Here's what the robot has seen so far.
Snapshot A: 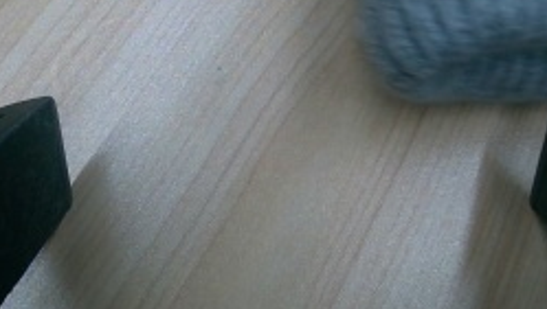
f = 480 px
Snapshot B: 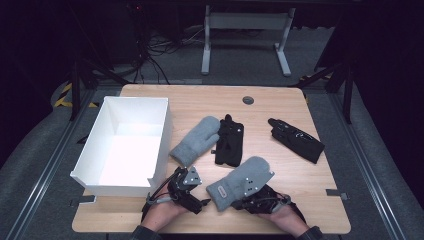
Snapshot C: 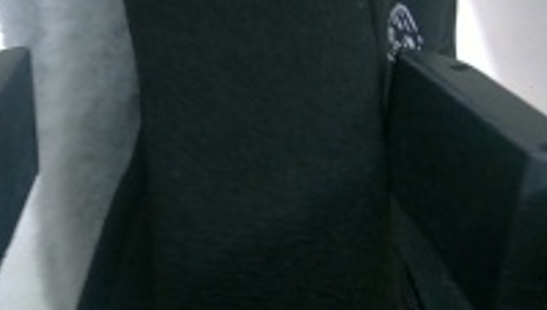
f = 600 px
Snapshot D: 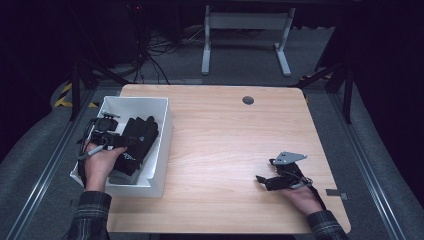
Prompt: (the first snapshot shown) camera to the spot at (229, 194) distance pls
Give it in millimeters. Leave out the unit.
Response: 96

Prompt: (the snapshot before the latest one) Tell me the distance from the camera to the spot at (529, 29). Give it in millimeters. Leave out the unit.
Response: 234

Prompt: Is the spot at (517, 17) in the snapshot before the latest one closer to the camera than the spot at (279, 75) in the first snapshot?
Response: No

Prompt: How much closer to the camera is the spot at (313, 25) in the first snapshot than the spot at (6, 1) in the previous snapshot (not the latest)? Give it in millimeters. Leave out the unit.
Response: 71

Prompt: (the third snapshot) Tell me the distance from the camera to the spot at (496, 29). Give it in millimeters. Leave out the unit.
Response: 230

